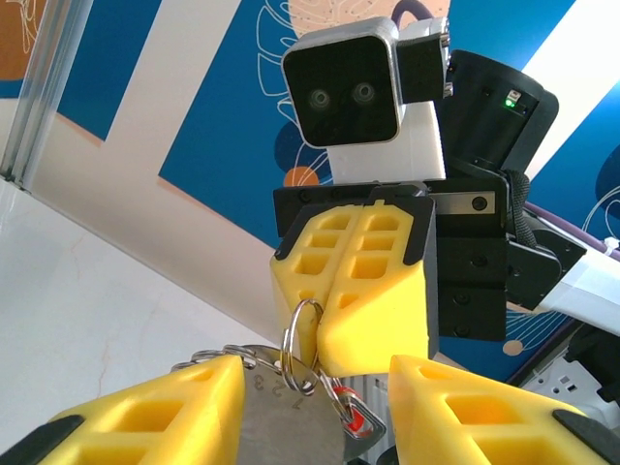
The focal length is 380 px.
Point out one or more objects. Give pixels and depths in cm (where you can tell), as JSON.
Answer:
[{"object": "small silver ring", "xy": [300, 342]}, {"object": "grey keyring", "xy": [291, 425]}, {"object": "red-headed key", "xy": [360, 422], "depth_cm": 9.6}]

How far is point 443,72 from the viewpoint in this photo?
0.462 ft

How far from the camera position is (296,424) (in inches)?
3.63

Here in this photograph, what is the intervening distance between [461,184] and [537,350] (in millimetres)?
701

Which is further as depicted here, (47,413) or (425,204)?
(47,413)

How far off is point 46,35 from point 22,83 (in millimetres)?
90

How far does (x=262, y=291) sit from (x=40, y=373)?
382 mm

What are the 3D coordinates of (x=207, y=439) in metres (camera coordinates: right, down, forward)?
(-0.018, 0.036, 0.066)

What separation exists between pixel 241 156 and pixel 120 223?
280 mm

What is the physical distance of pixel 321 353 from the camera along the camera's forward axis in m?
0.098

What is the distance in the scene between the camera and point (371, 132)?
6.01 inches

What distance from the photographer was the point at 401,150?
16.8 centimetres

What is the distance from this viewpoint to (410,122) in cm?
16.0

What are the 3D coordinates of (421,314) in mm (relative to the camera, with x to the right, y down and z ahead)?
(32, 24, 111)

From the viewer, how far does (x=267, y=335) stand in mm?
768

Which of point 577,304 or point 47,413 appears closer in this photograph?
point 577,304

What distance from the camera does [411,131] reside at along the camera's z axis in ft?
0.531
